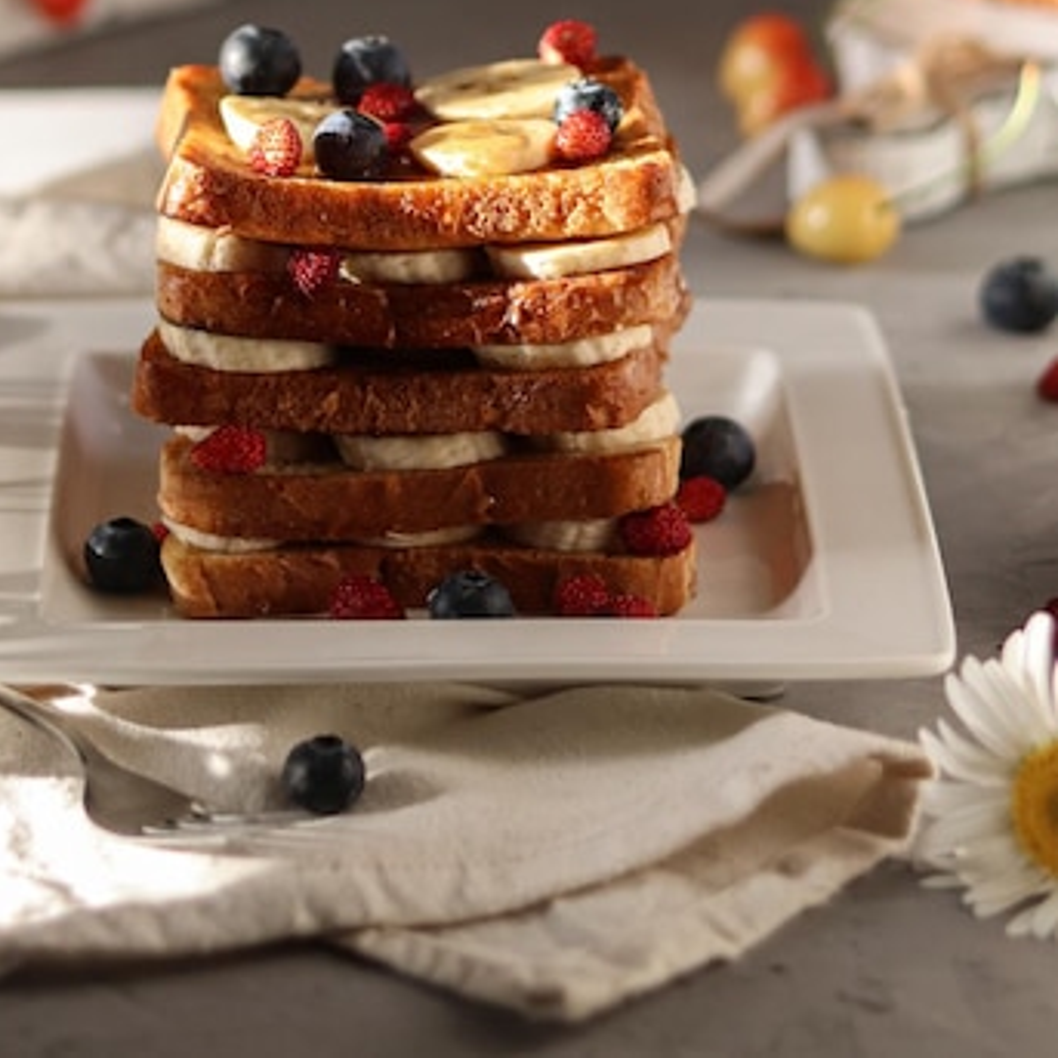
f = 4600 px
The distance between the lens and the banana slice at 578,254 is 34.7 in.
The range from the camera to the slice of french toast at 399,396 is 34.8 in.
The camera is separated from the stack of french toast at 417,331 by 34.6 in.
